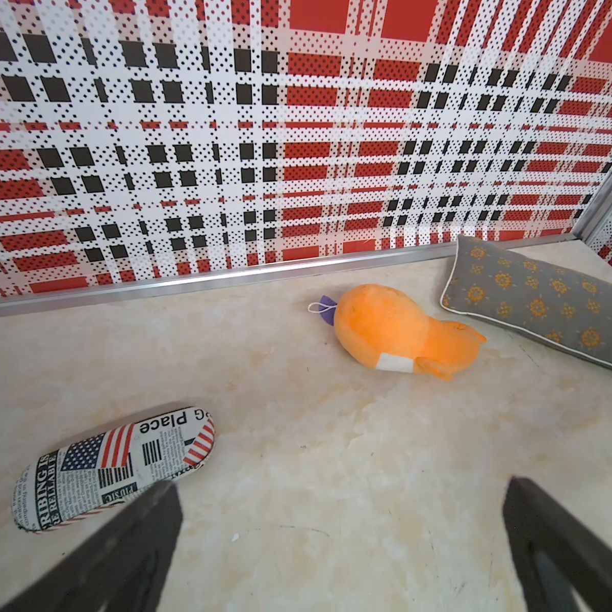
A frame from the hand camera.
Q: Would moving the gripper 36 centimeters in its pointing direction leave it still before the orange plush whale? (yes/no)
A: No.
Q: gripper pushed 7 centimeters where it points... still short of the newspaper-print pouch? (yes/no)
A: Yes.
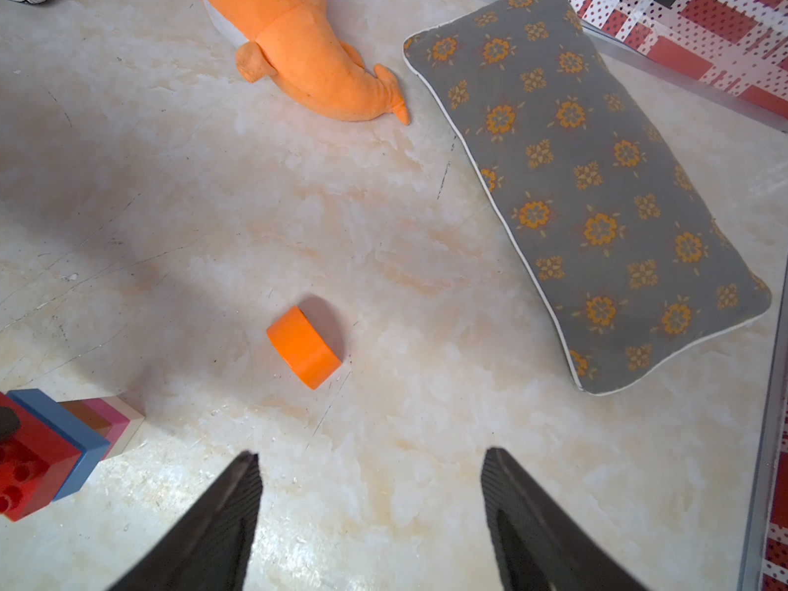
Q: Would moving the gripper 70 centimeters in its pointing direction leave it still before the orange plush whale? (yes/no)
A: No.
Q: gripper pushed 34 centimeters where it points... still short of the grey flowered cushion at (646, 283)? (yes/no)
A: No.
